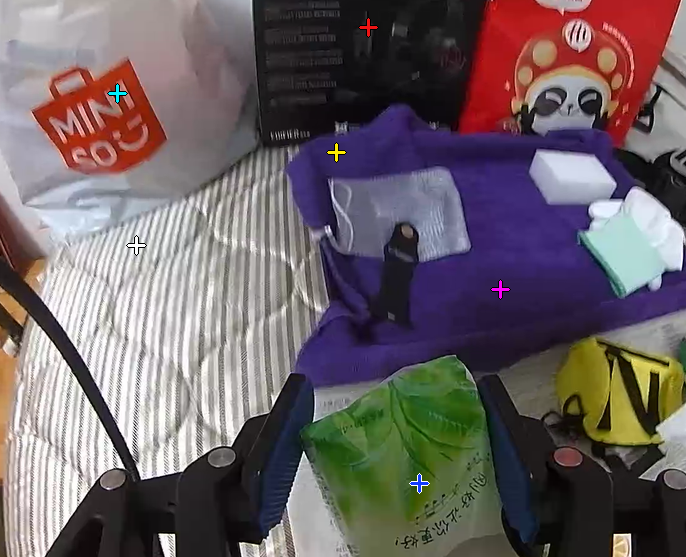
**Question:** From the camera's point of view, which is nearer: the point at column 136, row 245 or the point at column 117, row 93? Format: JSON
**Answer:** {"value": "point at column 117, row 93"}

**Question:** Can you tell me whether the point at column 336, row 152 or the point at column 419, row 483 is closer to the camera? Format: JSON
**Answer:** {"value": "point at column 419, row 483"}

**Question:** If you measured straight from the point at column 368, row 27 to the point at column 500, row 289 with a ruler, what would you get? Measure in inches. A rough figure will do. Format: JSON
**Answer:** {"value_in": 10}

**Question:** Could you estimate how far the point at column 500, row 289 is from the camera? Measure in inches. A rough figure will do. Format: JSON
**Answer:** {"value_in": 10}

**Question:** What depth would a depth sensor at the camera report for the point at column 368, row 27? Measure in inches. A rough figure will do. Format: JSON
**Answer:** {"value_in": 11}

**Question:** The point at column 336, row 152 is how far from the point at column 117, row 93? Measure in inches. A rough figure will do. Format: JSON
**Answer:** {"value_in": 7}

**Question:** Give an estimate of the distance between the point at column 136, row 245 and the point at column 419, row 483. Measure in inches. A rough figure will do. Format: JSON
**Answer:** {"value_in": 12}

